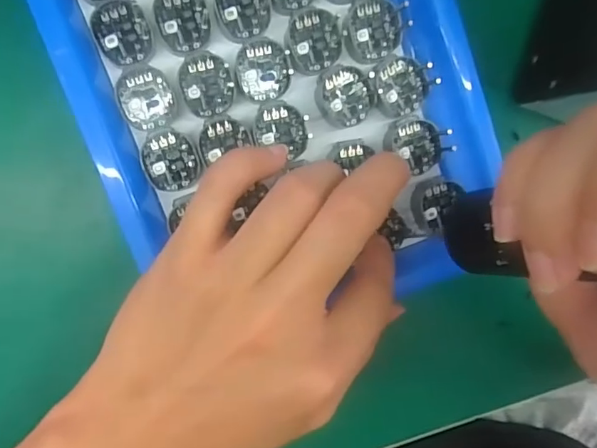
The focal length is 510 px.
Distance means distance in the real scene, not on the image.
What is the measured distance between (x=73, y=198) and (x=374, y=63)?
15.4 cm

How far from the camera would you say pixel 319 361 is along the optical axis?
0.169 metres

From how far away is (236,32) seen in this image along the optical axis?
228 millimetres

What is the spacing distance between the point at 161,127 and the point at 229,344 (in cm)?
10.8

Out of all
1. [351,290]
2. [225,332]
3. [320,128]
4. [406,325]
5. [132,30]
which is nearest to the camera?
[225,332]

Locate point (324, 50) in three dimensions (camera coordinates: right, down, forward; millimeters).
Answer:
(12, -80, 236)

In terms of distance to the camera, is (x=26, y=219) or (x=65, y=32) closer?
(x=65, y=32)

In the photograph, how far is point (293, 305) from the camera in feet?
0.540

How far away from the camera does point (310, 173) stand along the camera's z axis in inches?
6.66

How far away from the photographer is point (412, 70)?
0.242 m

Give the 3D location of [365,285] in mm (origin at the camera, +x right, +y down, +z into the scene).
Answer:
(26, 24, 200)

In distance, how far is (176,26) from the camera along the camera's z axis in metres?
0.223

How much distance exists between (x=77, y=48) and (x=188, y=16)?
5.0 centimetres

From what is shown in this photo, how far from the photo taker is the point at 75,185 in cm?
23.2

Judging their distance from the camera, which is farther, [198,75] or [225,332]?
[198,75]

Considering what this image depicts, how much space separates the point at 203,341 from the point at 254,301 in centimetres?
2.5

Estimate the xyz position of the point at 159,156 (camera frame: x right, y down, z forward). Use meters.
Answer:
(-0.063, -0.031, 0.228)

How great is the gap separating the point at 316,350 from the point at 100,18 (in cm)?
16.6

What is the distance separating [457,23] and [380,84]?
0.043 m

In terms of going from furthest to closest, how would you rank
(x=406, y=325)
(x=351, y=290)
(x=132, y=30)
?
1. (x=406, y=325)
2. (x=132, y=30)
3. (x=351, y=290)

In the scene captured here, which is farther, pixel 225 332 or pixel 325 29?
pixel 325 29

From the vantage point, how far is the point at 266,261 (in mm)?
167

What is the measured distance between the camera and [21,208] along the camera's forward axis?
0.232 m
